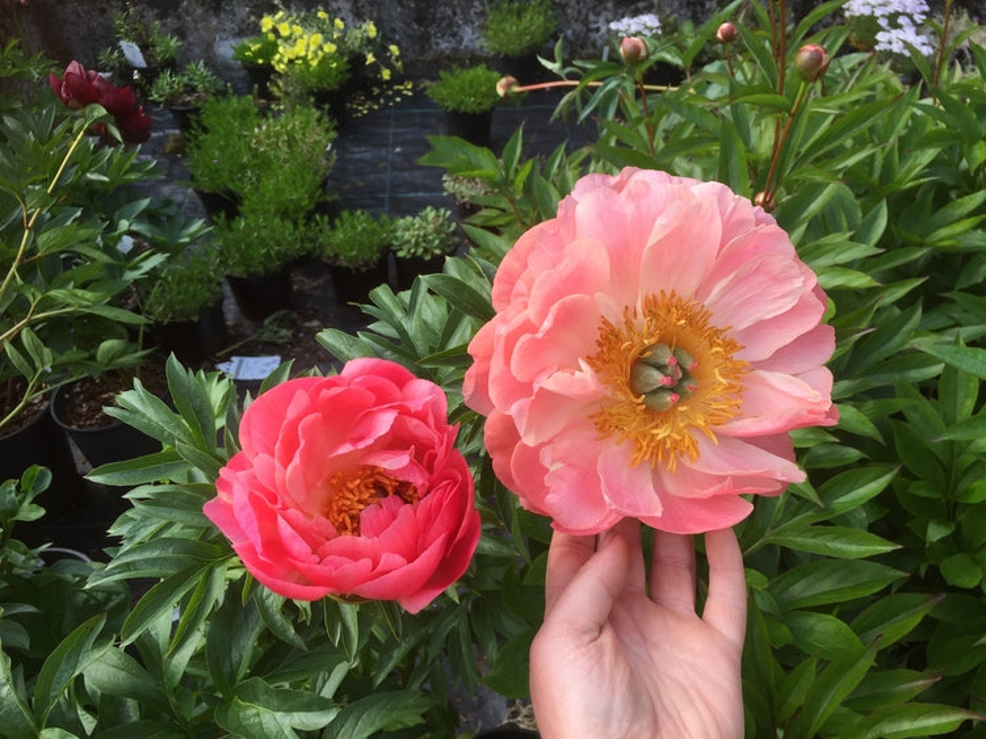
Okay, how far behind the large pink peony flower at column 650, row 356 does the yellow flowering plant at column 321, row 51 sit? In centimeters, please.
125.7 centimeters farther.
The spot at pixel column 239, row 250 or the yellow stamen cluster at column 685, row 411, farther from camera?
Probably the spot at pixel column 239, row 250.
How far back from the lens is the spot at pixel column 116, row 208? In centimeters, please.
Close to 87.8 centimeters.
The spot at pixel column 766, row 264: less than 80 centimeters from camera?
Yes.
At what distance from the camera does the spot at pixel column 809, row 331 appear? In centimeters, please.
46.0 centimeters, roughly.
The spot at pixel column 766, row 264 from the yellow stamen cluster at column 685, row 411, distance? In centimeters, please.
Looks like 7.0 centimeters.
How far from the yellow flowering plant at column 321, row 51 is the large pink peony flower at column 650, row 356? In centimeters, please.
139.5 centimeters or so.
